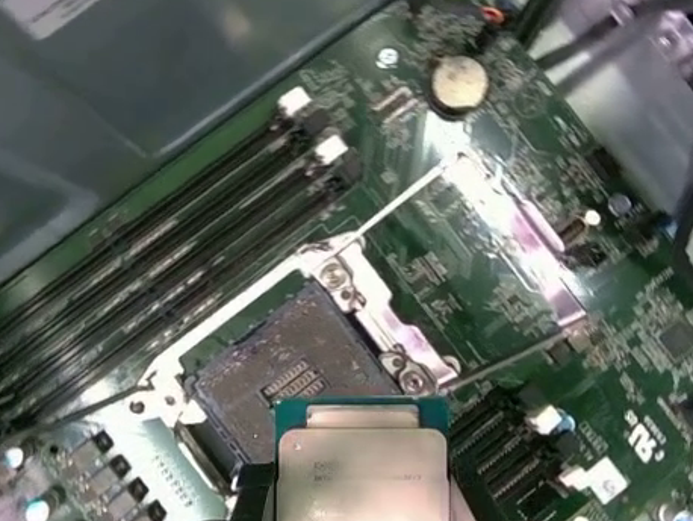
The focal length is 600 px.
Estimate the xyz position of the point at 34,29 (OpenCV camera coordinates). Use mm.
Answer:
(-58, -43, 107)

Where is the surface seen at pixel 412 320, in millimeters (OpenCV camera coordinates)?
(23, 21, 216)

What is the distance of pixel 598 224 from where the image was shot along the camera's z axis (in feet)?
0.729

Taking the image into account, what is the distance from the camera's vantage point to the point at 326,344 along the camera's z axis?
20.9 cm

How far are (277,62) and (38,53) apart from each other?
10.4 cm

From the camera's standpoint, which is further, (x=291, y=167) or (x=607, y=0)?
(x=607, y=0)

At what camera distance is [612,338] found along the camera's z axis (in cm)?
22.1

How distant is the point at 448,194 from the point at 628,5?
0.111m

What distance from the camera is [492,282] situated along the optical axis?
0.219 metres

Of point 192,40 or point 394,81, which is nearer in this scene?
point 192,40

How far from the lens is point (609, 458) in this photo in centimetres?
21.9

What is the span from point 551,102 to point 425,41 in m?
0.052

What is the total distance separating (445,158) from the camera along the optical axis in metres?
0.219

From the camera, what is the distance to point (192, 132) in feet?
0.681

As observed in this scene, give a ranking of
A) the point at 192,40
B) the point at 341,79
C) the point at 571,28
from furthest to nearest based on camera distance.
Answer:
the point at 571,28 > the point at 341,79 > the point at 192,40

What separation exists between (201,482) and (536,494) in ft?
0.374

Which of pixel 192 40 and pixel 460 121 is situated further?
pixel 460 121

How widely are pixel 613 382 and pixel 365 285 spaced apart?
0.097 m

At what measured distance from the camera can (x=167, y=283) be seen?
20.9 cm

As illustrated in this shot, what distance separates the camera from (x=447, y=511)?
0.152 metres

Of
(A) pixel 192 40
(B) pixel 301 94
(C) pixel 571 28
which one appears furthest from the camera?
(C) pixel 571 28

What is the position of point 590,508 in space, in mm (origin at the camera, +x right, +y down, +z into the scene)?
(87, 88, 217)

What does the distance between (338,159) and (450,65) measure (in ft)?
0.175
